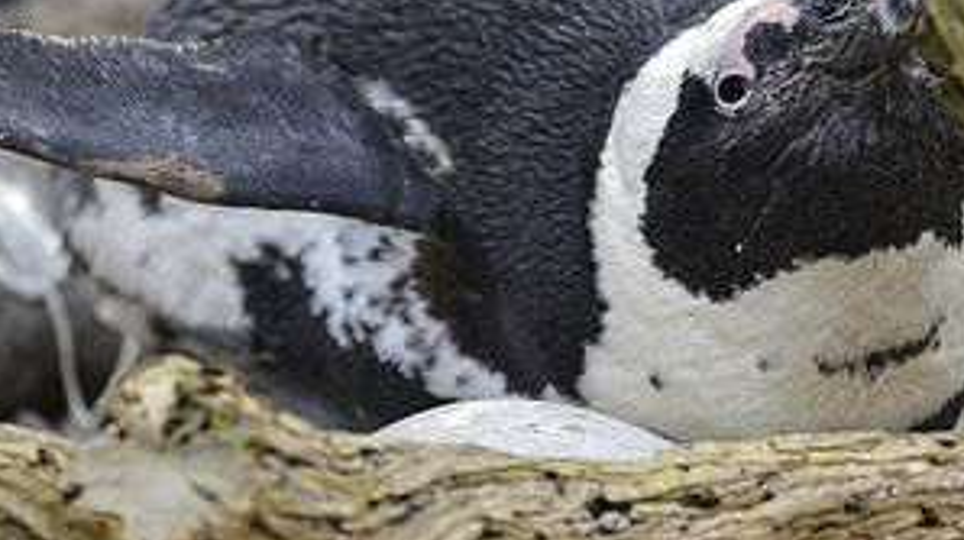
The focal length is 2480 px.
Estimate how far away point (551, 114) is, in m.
0.723
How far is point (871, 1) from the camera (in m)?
0.624
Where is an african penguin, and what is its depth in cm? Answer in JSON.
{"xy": [515, 156], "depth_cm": 72.2}
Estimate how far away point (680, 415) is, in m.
0.685
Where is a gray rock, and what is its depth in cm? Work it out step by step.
Position in the image: (528, 431)
Endpoints: (376, 431), (671, 444)
Apparent size = √((671 - 376)² + (444 - 431)²) = 295 px
Real size ≈ 7.8 cm
Depth = focal length × real size / apparent size = 2480 × 7.8 / 295 = 65.6 cm
